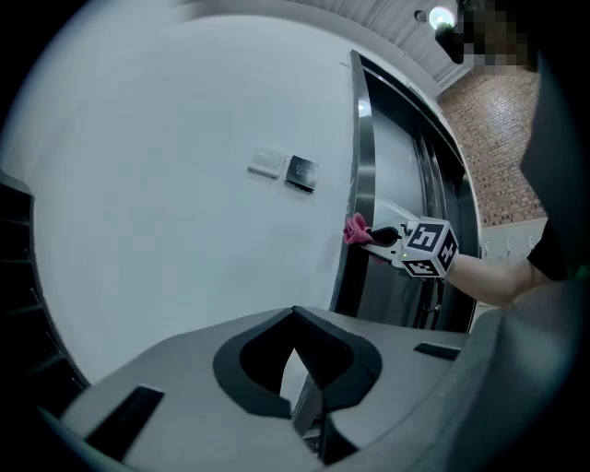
<question>Guess how far the pink cloth is from the lens. Measure in centimeters. Number only.</question>
<answer>31.0</answer>
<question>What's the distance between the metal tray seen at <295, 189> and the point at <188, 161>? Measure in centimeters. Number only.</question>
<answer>Metal tray not found</answer>
<question>Is the gap between the camera and the point at <214, 132> smaller than 15 cm? Answer yes or no.</question>
<answer>No</answer>
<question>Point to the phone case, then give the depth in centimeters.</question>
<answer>Not in frame</answer>
